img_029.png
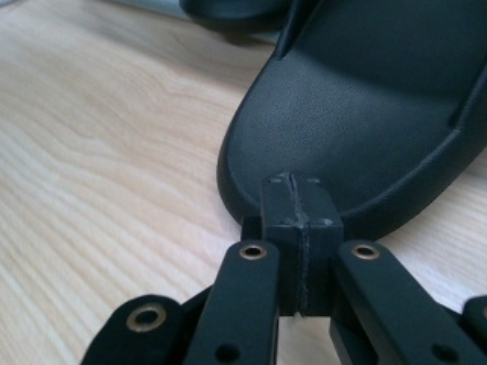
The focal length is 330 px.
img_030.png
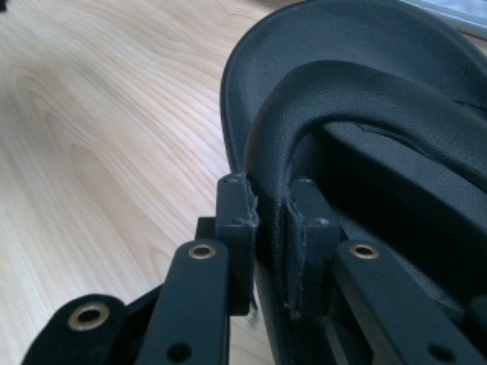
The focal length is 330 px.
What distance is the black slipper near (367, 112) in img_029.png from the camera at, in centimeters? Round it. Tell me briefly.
Its depth is about 11 cm.
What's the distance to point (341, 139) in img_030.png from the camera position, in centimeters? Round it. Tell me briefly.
I'd say 12 cm.
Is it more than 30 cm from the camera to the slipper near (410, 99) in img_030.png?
Nope.
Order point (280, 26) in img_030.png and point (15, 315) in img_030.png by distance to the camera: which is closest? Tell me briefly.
Should be point (280, 26) in img_030.png.
